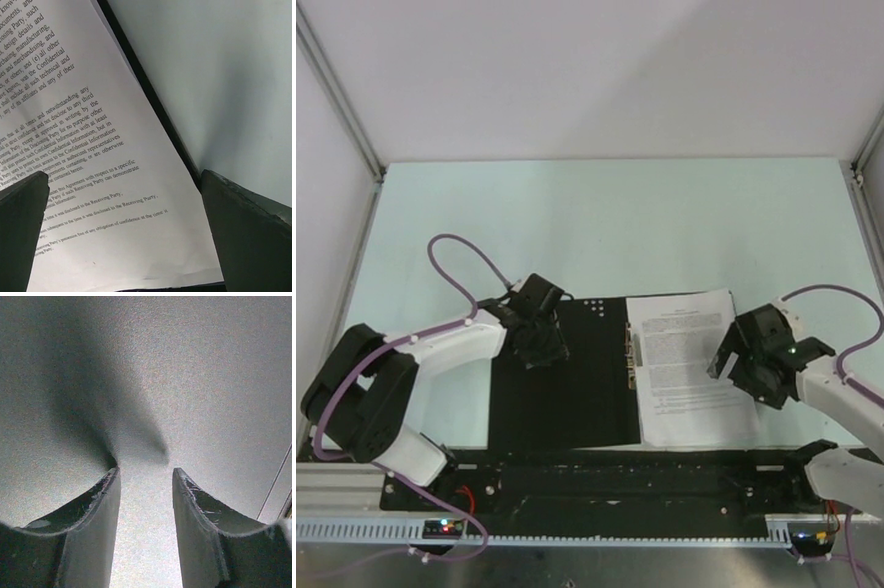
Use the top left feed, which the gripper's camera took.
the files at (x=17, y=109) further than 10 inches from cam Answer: No.
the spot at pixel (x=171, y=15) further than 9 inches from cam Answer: No.
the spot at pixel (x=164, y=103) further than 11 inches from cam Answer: No.
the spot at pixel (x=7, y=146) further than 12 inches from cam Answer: No.
